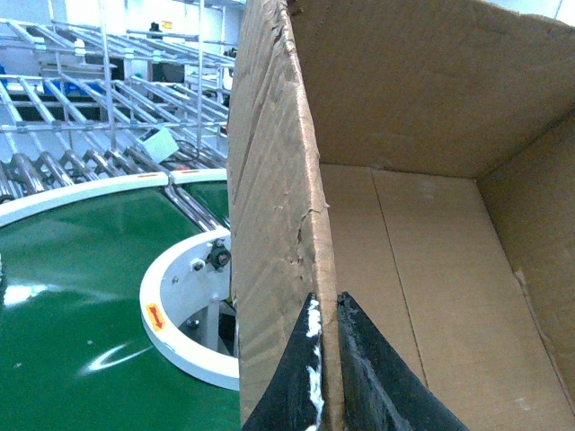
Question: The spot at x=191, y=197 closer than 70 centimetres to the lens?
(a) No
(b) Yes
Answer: a

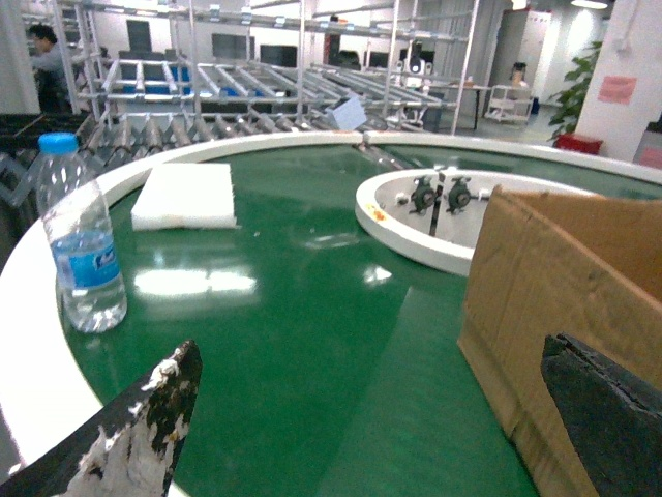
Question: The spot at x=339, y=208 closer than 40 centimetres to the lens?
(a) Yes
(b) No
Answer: b

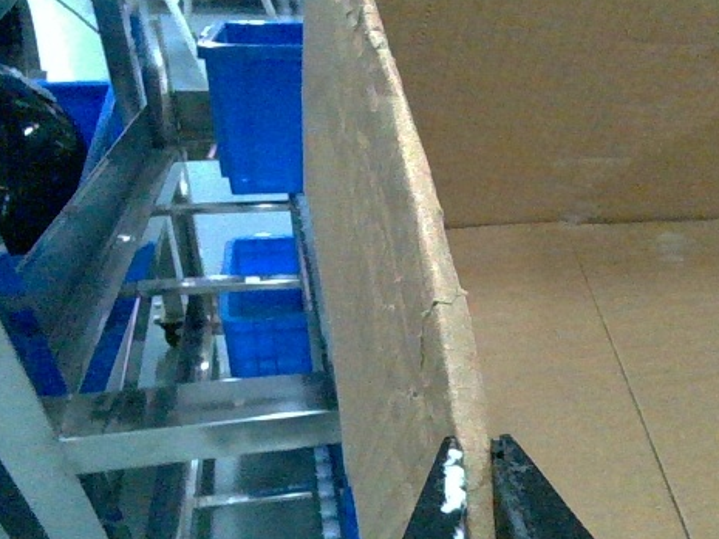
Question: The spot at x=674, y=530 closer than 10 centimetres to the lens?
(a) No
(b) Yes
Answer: a

